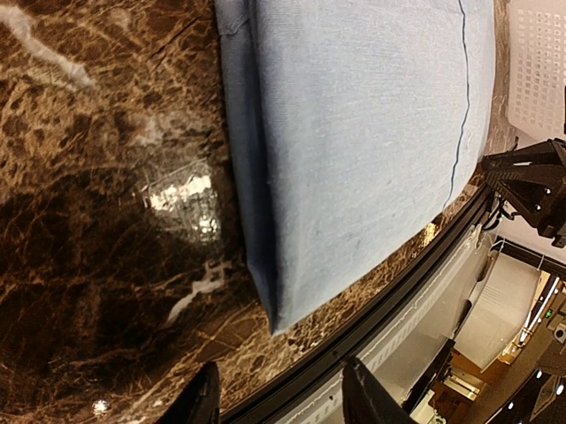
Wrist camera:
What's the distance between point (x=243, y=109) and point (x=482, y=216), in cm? 46.5 centimeters
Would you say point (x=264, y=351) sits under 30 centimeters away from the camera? Yes
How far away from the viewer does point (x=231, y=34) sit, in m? 0.072 meters
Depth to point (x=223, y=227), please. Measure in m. 0.097 meters
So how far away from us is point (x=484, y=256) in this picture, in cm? 59.1 centimeters
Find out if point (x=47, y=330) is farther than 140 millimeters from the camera No
